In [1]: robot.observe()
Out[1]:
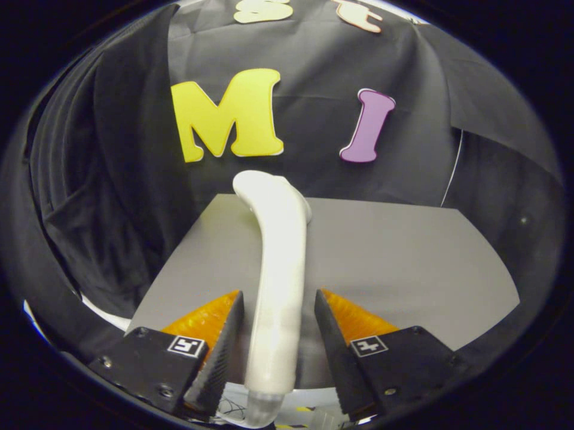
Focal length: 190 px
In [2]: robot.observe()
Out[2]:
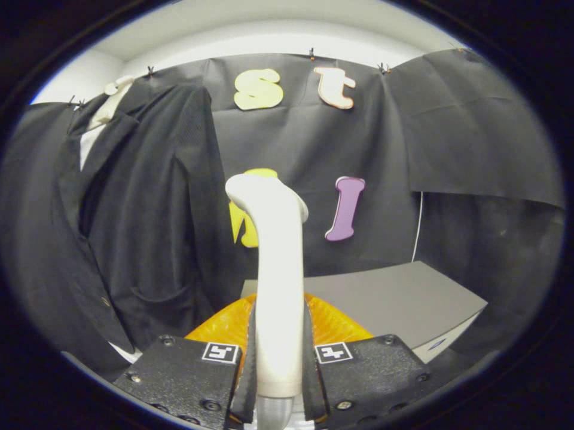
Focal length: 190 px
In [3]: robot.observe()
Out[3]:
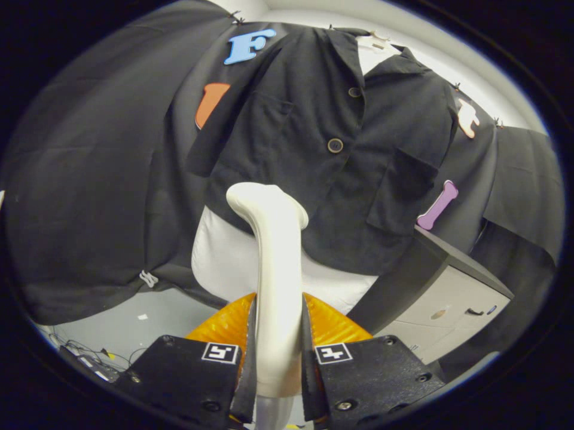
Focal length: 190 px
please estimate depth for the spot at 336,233 Around 22.7 cm.
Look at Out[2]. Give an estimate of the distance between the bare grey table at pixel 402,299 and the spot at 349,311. 11.6 cm or so.
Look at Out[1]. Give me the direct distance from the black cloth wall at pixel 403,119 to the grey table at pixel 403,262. They're about 47.1 cm apart.
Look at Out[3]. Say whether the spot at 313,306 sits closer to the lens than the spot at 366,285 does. yes
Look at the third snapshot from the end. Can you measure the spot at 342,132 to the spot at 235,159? Close to 30.7 cm.
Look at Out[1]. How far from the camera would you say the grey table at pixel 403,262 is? Around 17.5 cm.
